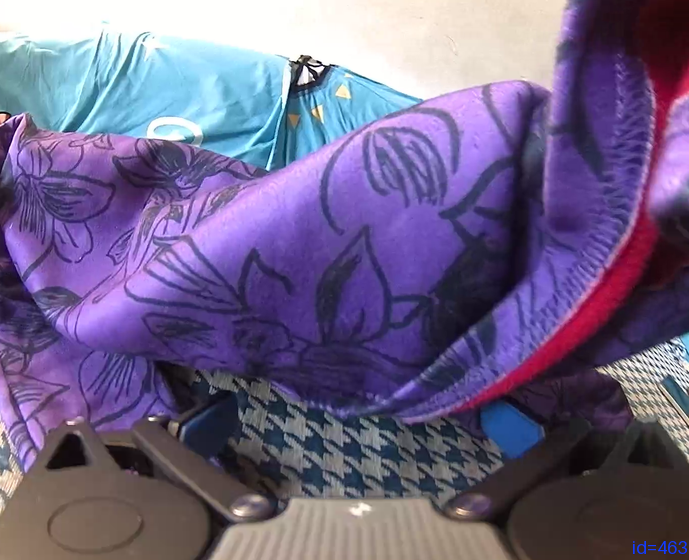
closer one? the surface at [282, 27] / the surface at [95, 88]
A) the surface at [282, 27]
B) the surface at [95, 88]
B
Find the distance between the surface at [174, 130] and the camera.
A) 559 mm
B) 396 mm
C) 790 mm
B
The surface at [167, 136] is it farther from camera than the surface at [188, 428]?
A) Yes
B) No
A
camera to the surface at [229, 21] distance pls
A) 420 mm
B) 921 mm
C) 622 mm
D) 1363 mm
A
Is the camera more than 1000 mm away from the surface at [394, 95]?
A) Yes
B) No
B
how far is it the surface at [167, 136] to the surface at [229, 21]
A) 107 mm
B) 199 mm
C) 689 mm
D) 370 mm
B
